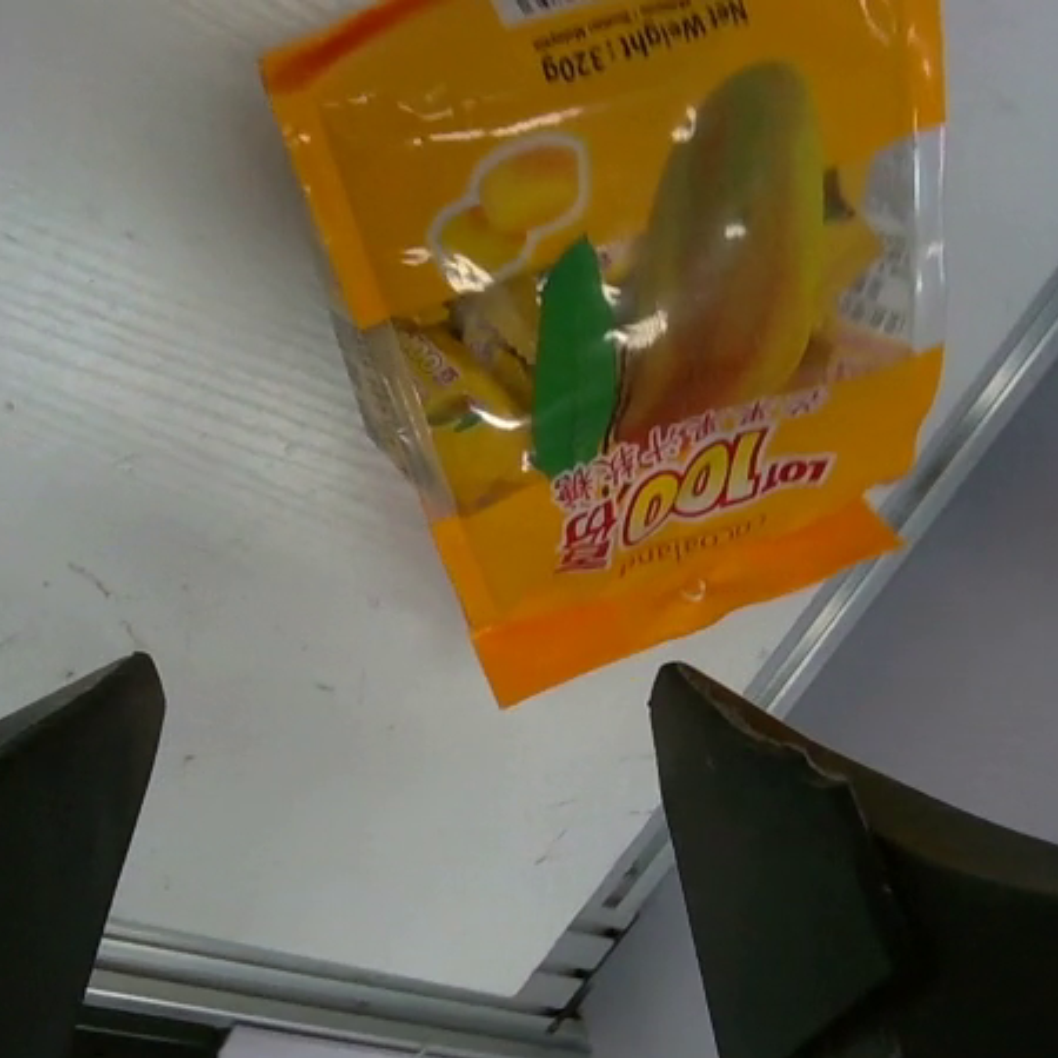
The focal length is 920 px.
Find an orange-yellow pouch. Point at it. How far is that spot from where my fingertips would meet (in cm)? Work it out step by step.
Where the fingertips would meet: pixel (403, 680), depth ~ 14.9 cm
Orange-yellow pouch: pixel (633, 240), depth ~ 19.0 cm
Forward = object depth - fingertip depth = 19.0 - 14.9 = 4.1 cm
Right of the fingertips ~ 4.6 cm
Down from the fingertips ~ -8.6 cm
Straight-line distance = sqrt(forward**2 + right**2 + down**2) = sqrt(4.1**2 + 4.6**2 + (-8.6)**2) = 10.6 cm
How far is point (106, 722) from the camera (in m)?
0.13
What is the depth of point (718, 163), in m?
0.18
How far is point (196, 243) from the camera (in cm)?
23.9
